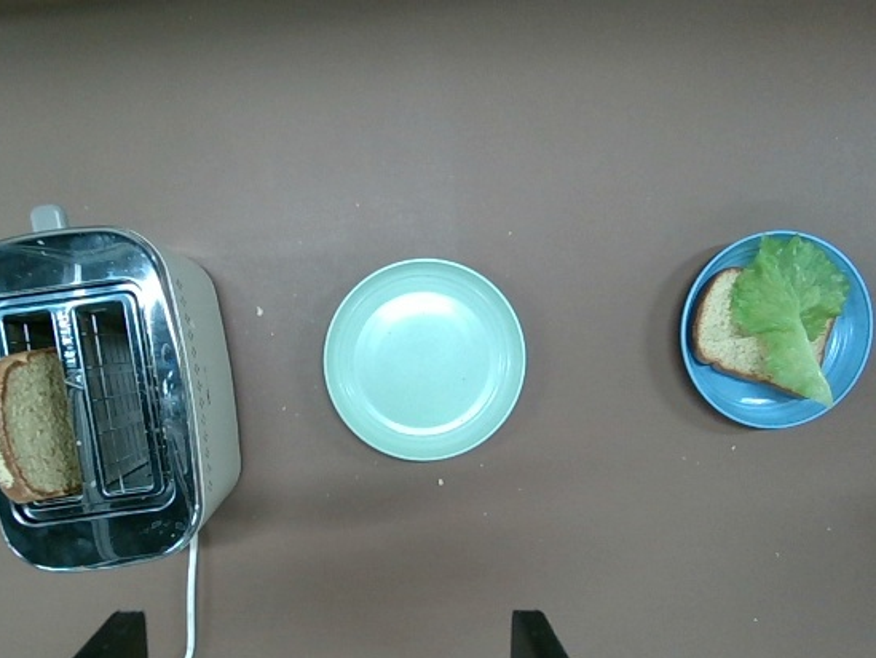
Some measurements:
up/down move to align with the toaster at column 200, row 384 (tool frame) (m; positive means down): -0.039
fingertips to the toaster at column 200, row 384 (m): 0.350
